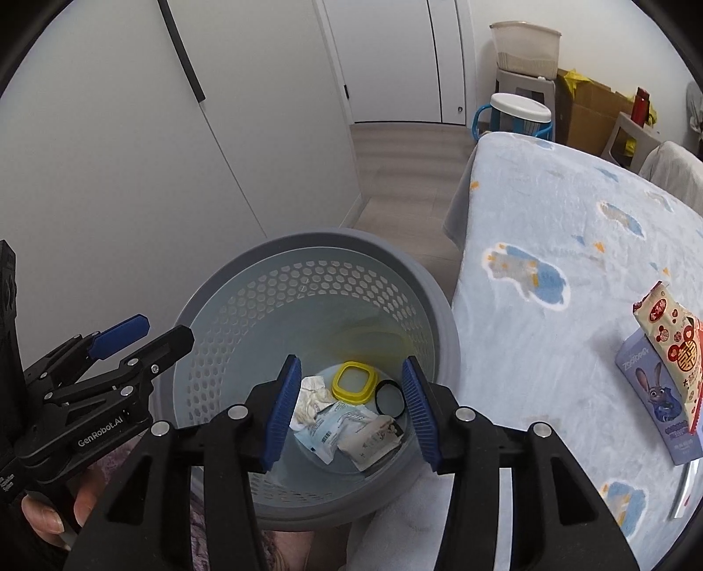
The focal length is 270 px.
<question>Is pixel (198, 323) more remote from the camera than pixel (156, 213)? Return a boolean.</question>
<answer>false</answer>
<question>How far into the scene is pixel (545, 280), counting from the camera (centimeters)? Leave out the unit.</question>
<answer>19.4</answer>
<question>Find the depth of pixel (331, 146). Measure in centimeters. Leave out the unit.</question>
<answer>73.3</answer>
<question>Is pixel (253, 293) at a shallower depth than pixel (178, 296)? Return a boolean.</question>
<answer>true</answer>
<question>What's the distance from my viewpoint to pixel (168, 194) (centimeters)? Leave out the unit.</question>
<answer>33.4</answer>
